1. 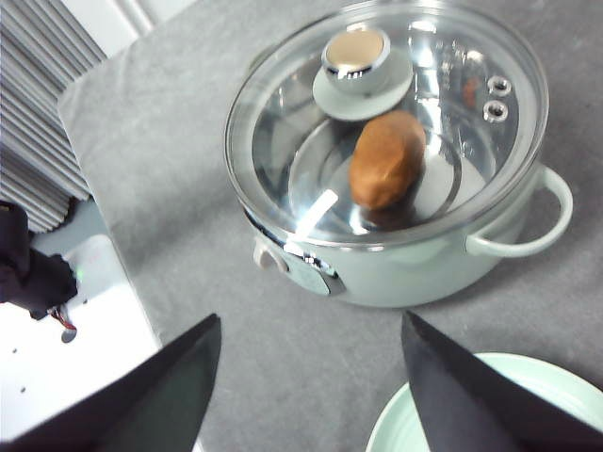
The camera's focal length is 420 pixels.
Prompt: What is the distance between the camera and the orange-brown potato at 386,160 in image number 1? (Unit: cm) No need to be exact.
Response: 34 cm

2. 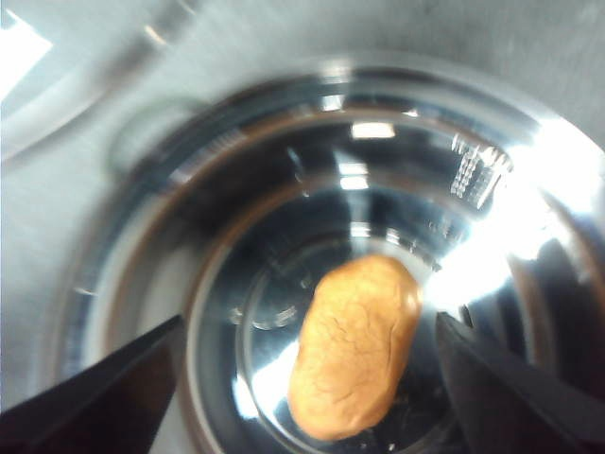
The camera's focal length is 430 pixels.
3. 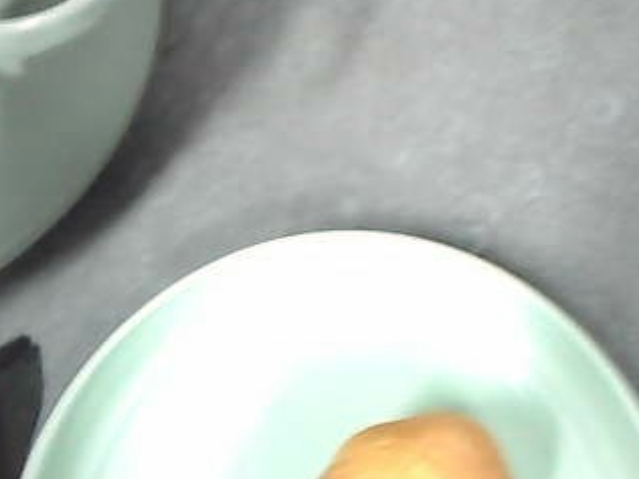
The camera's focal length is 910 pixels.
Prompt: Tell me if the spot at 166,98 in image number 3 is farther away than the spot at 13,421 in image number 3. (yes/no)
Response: Yes

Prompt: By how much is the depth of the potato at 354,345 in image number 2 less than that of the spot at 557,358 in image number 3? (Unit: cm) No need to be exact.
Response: 11 cm

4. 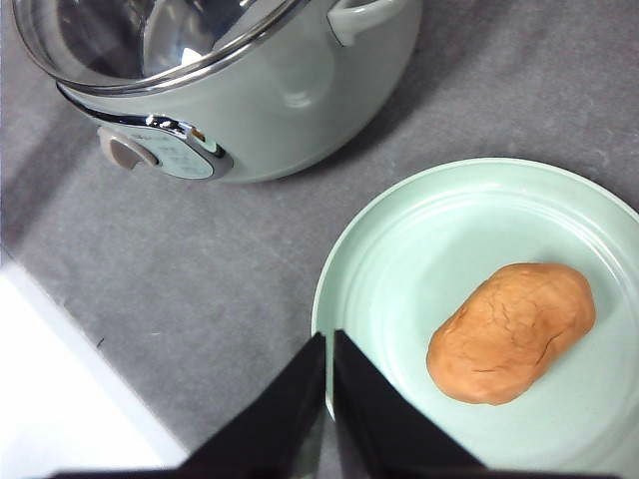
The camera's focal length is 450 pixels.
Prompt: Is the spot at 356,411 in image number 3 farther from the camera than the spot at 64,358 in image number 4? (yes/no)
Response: No

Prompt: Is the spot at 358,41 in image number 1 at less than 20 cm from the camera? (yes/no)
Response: No

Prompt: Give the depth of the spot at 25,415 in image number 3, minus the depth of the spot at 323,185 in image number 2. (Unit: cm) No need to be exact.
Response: -13 cm

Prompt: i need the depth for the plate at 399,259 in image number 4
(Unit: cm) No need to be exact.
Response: 30 cm

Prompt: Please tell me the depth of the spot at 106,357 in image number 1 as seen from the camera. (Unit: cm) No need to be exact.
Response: 44 cm

